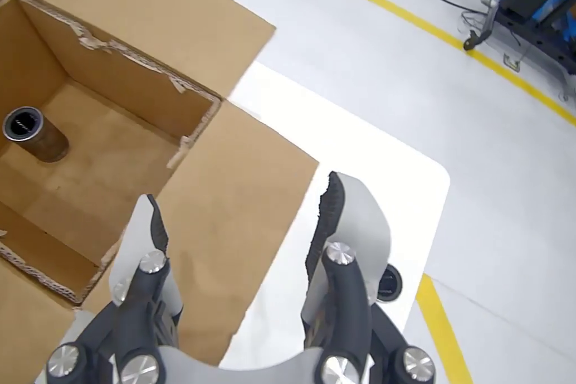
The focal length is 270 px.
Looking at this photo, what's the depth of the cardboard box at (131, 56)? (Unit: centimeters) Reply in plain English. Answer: The distance from the camera to the cardboard box at (131, 56) is 28.6 centimetres.
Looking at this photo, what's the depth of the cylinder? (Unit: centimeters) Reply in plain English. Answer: The distance from the camera to the cylinder is 35.2 centimetres.
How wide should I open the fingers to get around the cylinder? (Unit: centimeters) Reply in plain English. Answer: The cylinder measures 4.9 centimetres across.
